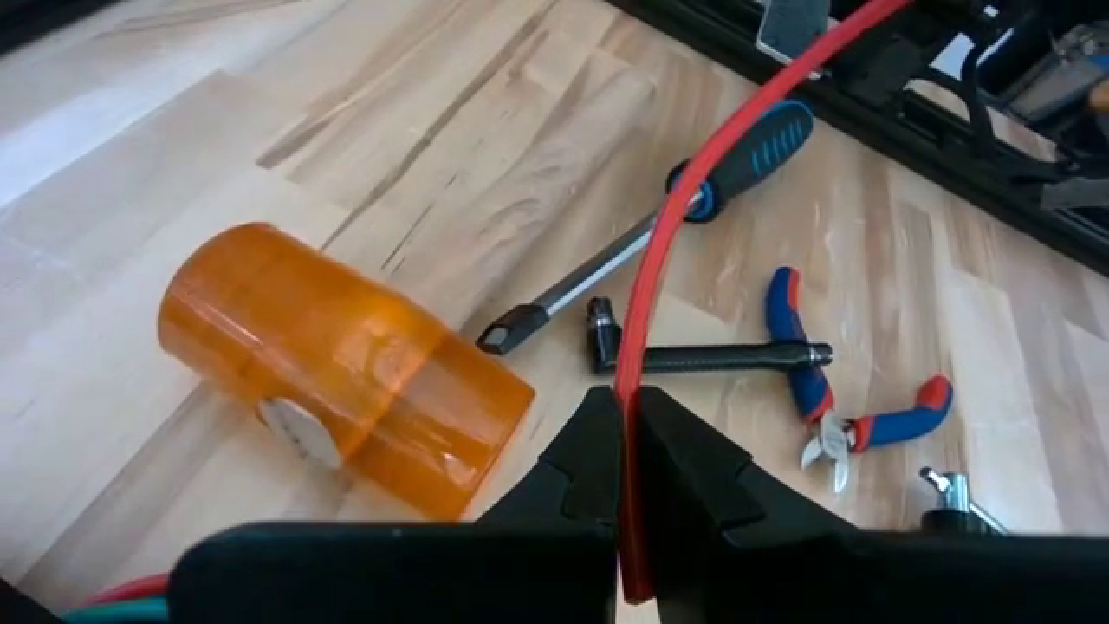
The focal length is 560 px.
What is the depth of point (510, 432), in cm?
15.3
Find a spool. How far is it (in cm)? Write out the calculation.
Position in the image: (394, 404)
Edges: (181, 268), (493, 461)
Size in the image = √((493 - 181)² + (461 - 268)²) = 367 px
Actual size ≈ 9.7 cm
Depth = focal length · actual size / size in the image = 560 · 9.7 / 367 = 14.8 cm
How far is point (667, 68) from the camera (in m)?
0.368
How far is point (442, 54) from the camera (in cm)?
30.0
